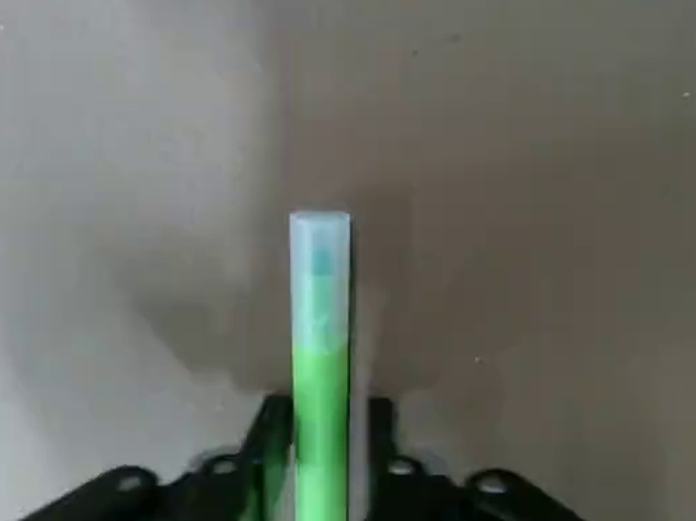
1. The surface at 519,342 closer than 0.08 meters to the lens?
no
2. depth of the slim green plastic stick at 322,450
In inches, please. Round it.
5 inches
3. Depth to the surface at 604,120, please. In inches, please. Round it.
5 inches
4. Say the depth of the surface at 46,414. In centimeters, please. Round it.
15 centimeters
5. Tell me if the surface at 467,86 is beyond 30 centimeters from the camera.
no
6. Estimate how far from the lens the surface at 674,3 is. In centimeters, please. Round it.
12 centimeters
